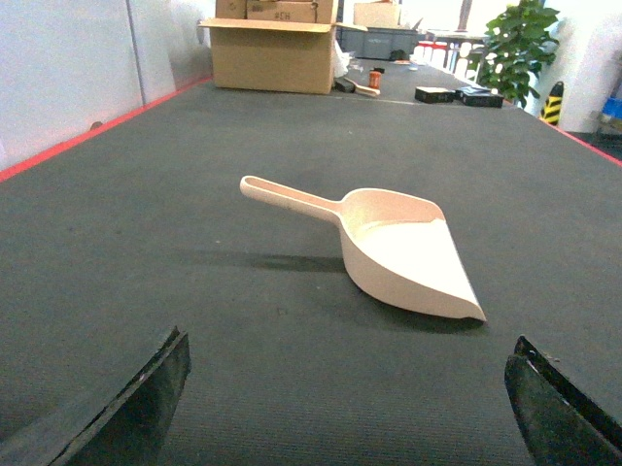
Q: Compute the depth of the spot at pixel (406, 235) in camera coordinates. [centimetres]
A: 54.9
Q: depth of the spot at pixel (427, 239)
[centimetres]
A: 54.2
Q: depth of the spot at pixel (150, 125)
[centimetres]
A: 102.0
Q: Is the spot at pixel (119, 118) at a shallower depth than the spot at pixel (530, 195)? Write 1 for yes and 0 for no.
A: 0
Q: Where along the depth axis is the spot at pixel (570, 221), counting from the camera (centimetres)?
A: 63.4
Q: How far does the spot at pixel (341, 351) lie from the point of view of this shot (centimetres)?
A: 36.3
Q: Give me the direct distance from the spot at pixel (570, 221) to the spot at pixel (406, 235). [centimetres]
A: 30.0
